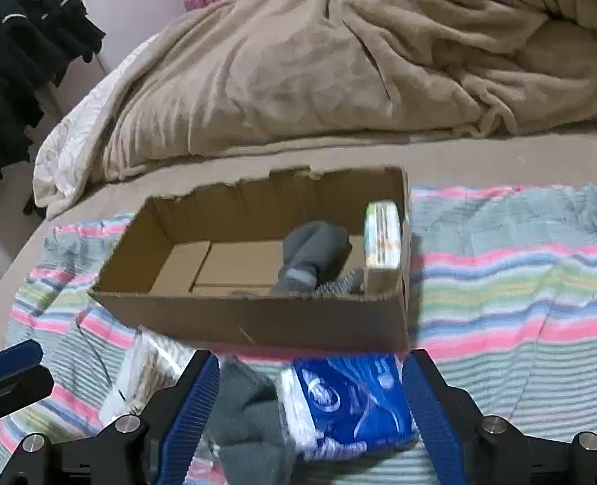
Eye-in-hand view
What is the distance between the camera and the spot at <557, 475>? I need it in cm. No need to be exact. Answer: 5cm
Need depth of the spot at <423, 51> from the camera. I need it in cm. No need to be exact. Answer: 37cm
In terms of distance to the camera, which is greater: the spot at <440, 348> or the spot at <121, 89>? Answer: The spot at <121, 89>
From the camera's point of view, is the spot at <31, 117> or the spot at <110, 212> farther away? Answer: The spot at <31, 117>
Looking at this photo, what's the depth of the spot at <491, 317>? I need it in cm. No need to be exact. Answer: 20cm
